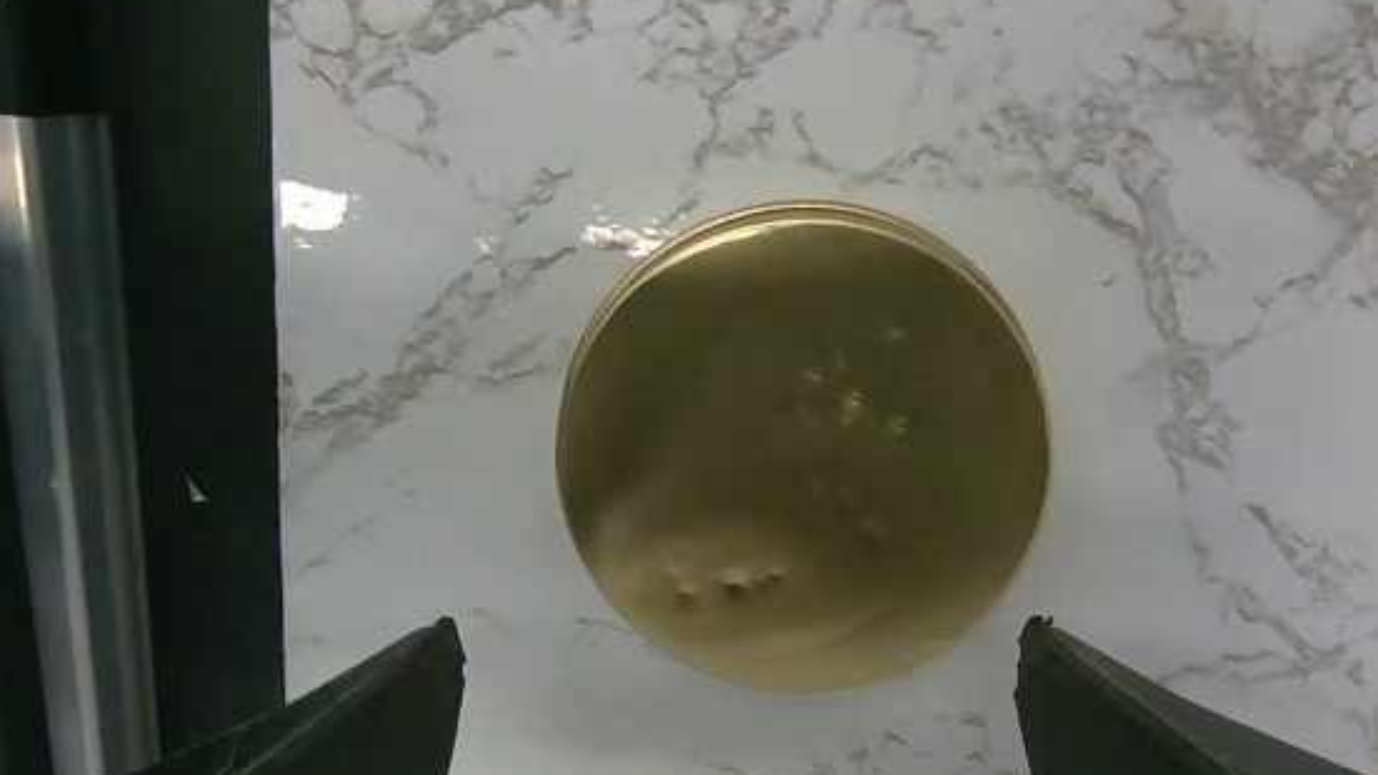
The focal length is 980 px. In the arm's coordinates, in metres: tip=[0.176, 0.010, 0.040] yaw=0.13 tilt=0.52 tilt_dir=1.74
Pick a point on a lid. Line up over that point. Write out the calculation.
Lid: pixel (804, 441)
Where the gripper would land: (739, 602)
Gap right in the picture: about 0.011 m
Gap up in the picture: about 0.029 m
Picture right, in the arm's axes = (cos(yaw), sin(yaw)) = (cos(0.13), sin(0.13)) = (0.992, 0.130)
Picture up, in the arm's axes = (-sin(yaw), cos(yaw)) = (-0.130, 0.992)
Move = gap right * picture right + gap up * picture up = 0.011 * (0.992, 0.130) + 0.029 * (-0.130, 0.992) = (0.007, 0.030) m
Goal = tip + move = (0.176, 0.010) + (0.007, 0.030) = (0.183, 0.040) m
Length of the move = sqrt(0.007^2 + 0.030^2) = 0.031 m
Lined up before the move (within 0.02 m)? 0.031 >= 0.02, so no
